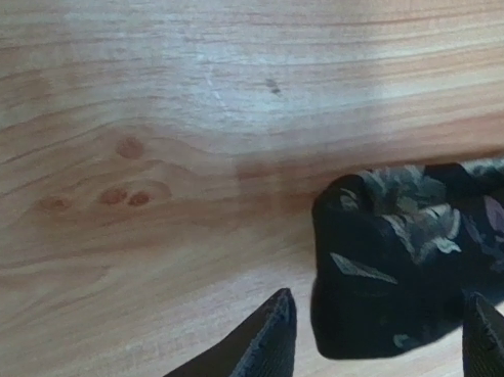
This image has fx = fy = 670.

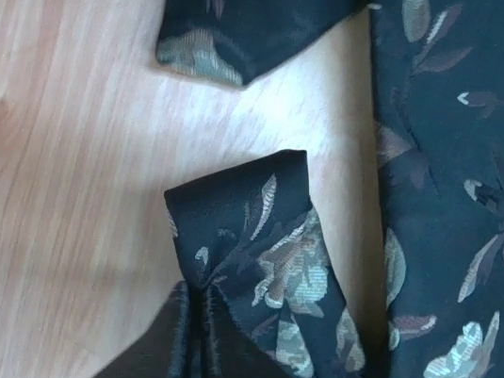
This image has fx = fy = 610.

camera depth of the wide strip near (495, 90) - 0.168 meters
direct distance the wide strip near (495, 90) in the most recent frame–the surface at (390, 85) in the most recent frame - 0.030 meters
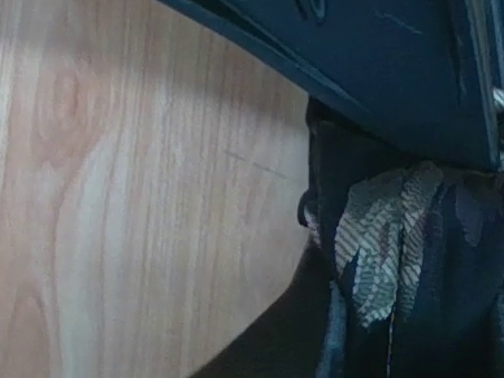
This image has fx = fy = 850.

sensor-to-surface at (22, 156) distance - 0.171 meters
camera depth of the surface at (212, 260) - 0.163 meters
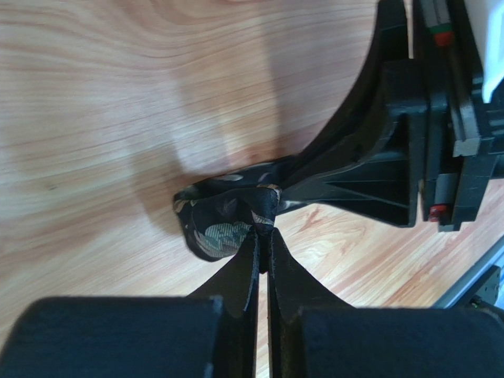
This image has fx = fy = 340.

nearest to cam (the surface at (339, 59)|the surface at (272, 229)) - The surface at (272, 229)
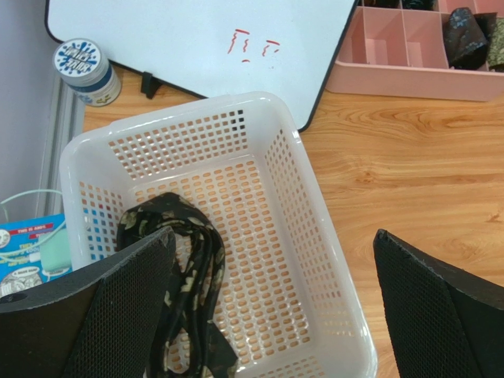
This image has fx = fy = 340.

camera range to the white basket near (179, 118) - 0.402 meters
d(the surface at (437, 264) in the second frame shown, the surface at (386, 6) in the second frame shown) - 0.068 meters
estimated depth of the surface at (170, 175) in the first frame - 0.150 meters
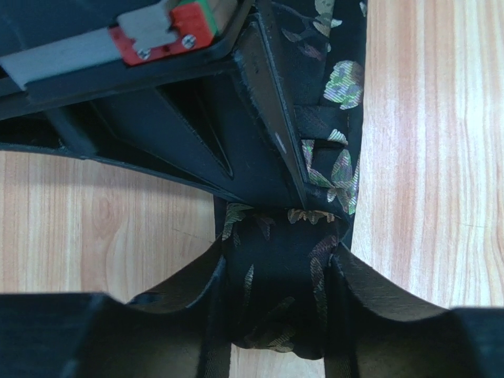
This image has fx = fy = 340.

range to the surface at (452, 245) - 0.149 meters
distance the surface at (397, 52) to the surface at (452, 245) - 0.092 meters
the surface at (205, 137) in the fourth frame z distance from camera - 0.193 meters
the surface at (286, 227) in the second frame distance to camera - 0.151 meters
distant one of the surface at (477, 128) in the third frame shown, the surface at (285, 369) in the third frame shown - The surface at (477, 128) in the third frame shown
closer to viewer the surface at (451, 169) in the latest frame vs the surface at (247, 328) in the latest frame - The surface at (247, 328) in the latest frame
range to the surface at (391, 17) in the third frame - 0.105 meters
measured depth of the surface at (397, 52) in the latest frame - 0.151 meters
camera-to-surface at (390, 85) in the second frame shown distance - 0.160 meters
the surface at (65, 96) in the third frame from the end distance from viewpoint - 0.151 meters
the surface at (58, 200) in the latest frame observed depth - 0.165 meters
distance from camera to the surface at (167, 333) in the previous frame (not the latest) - 0.391 meters
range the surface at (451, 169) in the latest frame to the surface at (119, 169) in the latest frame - 0.153 meters
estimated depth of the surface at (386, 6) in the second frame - 0.159 meters
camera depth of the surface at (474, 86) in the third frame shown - 0.108 meters
